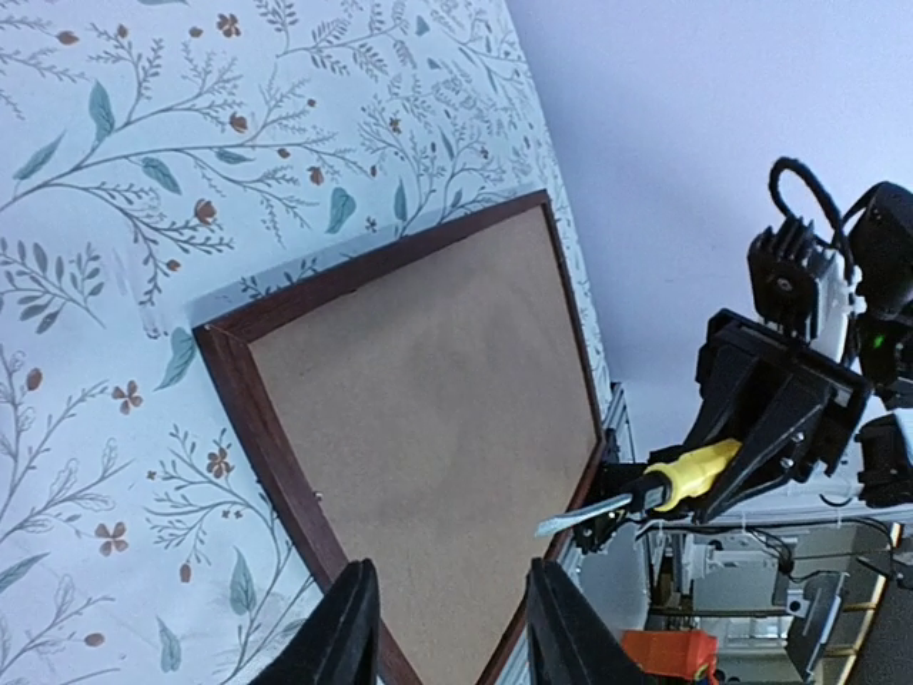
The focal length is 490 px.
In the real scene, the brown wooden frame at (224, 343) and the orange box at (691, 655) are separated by 83.7 cm, point to point.
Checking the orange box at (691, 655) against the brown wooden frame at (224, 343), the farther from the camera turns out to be the orange box.
